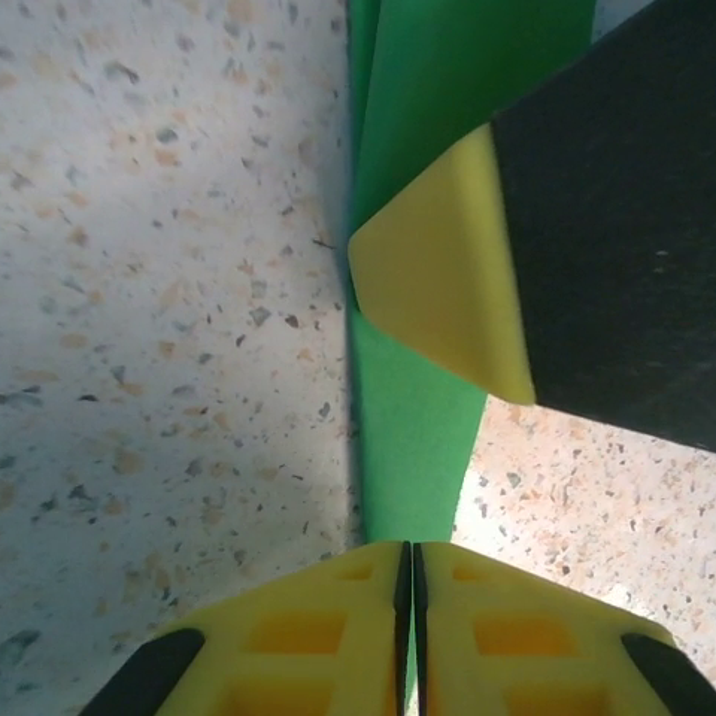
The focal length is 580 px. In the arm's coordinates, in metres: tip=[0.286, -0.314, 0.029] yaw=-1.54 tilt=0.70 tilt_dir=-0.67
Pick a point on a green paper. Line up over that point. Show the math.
Green paper: at (419, 433)
Where the gripper would land: (373, 546)
Offset right in the picture ≈ 0.009 m
Offset up in the picture ≈ 0.021 m
Picture right, in the arm's axes = (cos(yaw), sin(yaw)) = (cos(-1.54), sin(-1.54)) = (0.031, -1.000)
Picture up, in the arm's axes = (-sin(yaw), cos(yaw)) = (1.000, 0.031)
Move = offset right * picture right + offset up * picture up = 0.009 * (0.031, -1.000) + 0.021 * (1.000, 0.031) = (0.021, -0.008) m
New position = tip + move = (0.286, -0.314) + (0.021, -0.008) = (0.307, -0.322) m
Distance to move = sqrt(0.021^2 + (-0.008)^2) = 0.022 m
Already lined up (within 0.02 m)? 0.022 >= 0.02, so no
